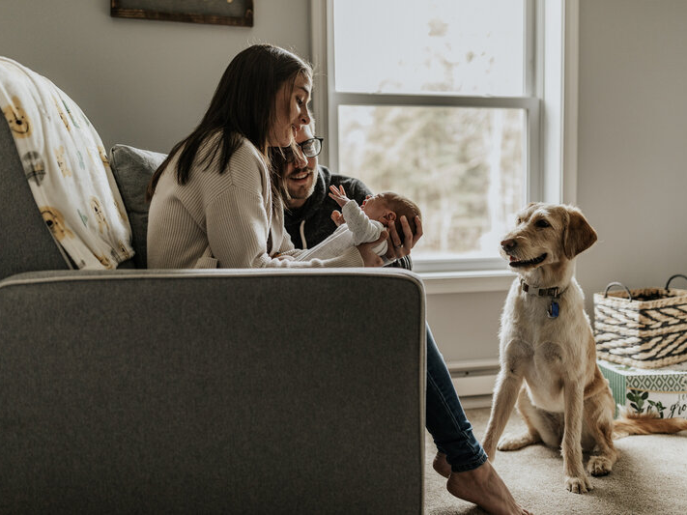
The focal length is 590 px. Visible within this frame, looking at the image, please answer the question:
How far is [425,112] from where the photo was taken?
2.47m

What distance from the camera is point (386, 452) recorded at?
3.32 feet

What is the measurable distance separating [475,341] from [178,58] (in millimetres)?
1603

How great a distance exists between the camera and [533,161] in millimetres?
2567

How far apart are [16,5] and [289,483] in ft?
6.13

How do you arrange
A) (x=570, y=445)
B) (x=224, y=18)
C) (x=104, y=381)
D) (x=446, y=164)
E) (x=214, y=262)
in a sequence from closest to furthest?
(x=104, y=381) → (x=214, y=262) → (x=570, y=445) → (x=224, y=18) → (x=446, y=164)

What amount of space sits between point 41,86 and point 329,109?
4.10ft

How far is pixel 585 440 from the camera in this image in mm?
1853

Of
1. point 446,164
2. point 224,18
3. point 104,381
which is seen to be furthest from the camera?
point 446,164

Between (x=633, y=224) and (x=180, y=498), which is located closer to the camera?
(x=180, y=498)

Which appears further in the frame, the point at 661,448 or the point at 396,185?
the point at 396,185

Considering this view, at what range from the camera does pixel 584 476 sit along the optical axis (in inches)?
64.7

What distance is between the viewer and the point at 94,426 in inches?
38.4

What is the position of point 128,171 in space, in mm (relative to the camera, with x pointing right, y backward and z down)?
(-578, -1591, -231)

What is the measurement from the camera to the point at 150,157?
167 cm

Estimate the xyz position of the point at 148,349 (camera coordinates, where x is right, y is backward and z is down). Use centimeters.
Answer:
(-32, -98, 15)

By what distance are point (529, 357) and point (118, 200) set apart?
122 cm

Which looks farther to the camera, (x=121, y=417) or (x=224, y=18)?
(x=224, y=18)

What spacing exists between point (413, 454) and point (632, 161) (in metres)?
2.03

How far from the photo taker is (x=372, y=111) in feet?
7.97

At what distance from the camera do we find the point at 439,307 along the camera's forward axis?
2.40 m

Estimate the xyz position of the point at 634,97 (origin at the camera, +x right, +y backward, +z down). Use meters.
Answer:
(1.25, -2.50, -0.69)

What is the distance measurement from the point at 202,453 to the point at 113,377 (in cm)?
19
